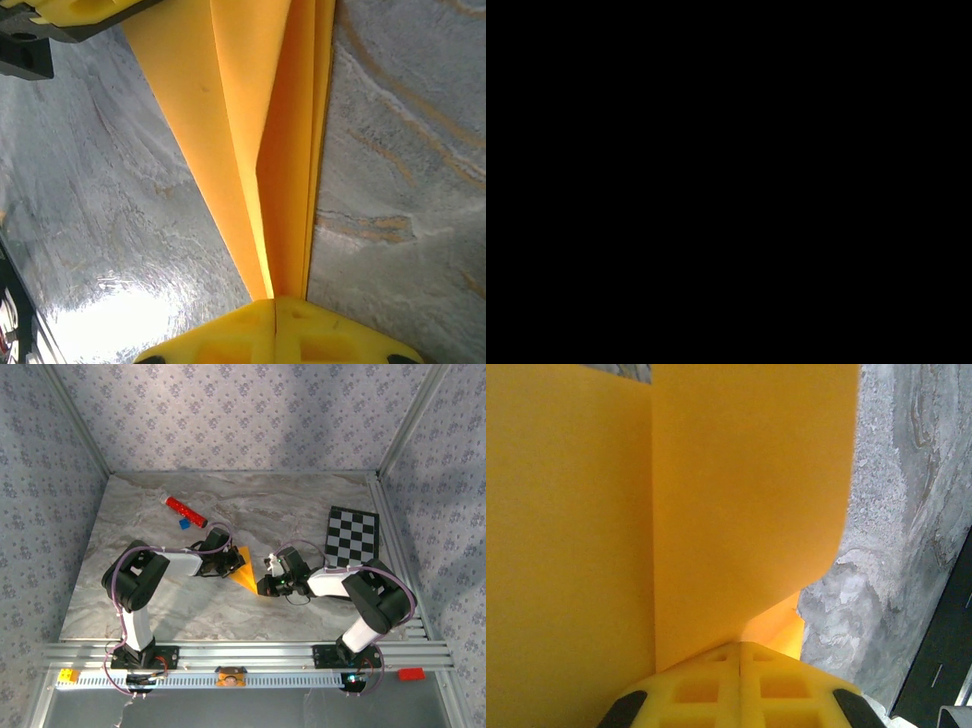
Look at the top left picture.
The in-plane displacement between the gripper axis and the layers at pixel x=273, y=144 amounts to 0 centimetres left and 4 centimetres up.
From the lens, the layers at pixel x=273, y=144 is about 9 centimetres away.
